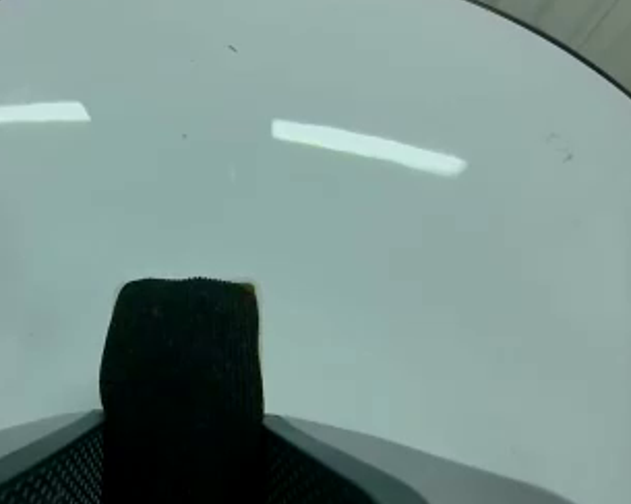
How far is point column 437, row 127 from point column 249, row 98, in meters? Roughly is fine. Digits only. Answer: 0.14
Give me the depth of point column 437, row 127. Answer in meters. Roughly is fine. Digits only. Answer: 0.24
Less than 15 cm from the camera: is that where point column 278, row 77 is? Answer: no
